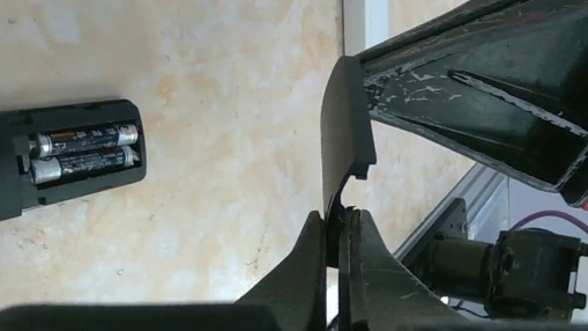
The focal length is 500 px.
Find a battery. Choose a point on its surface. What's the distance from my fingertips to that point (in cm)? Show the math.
Where the fingertips would meet: pixel (343, 221), depth ~ 14.9 cm
Battery: pixel (77, 164), depth ~ 19.9 cm
Forward = object depth - fingertip depth = 19.9 - 14.9 = 5.0 cm
Right of the fingertips ~ -10.6 cm
Down from the fingertips ~ -1.6 cm
Total distance = sqrt(forward**2 + right**2 + down**2) = sqrt(5.0**2 + (-10.6)**2 + (-1.6)**2) = 11.8 cm
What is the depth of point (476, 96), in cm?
16.2
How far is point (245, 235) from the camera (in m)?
0.301
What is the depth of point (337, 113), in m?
0.144
